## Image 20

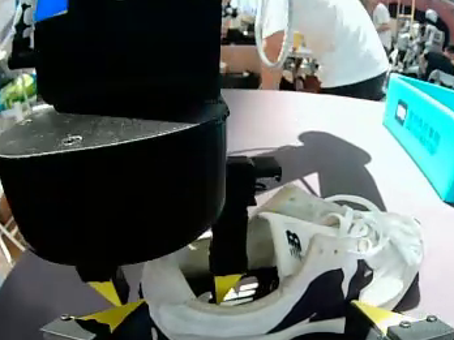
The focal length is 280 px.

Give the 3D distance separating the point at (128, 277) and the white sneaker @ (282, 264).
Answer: 0.187m.
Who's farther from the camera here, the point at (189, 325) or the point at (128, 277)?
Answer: The point at (128, 277).
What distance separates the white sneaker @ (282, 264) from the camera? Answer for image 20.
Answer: 0.166m.
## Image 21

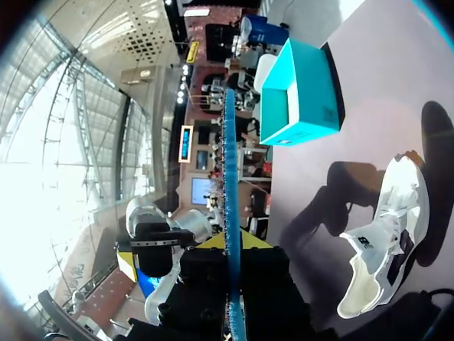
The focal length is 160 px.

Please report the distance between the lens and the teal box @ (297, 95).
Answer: 0.348m.
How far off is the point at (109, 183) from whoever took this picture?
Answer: 4.490m.
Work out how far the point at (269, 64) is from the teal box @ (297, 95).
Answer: 1.088m.
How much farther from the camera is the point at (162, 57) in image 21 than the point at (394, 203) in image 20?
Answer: 4.491m.
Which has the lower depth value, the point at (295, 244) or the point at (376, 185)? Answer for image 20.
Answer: The point at (295, 244).
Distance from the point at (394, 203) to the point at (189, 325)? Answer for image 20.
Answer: 0.357m.
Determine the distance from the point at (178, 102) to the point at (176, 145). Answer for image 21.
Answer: 1.913m.
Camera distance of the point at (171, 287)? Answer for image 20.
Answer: 0.153m.
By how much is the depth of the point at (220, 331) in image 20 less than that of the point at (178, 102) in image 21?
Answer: 6.215m.
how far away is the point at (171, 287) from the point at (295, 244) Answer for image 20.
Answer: 0.086m.
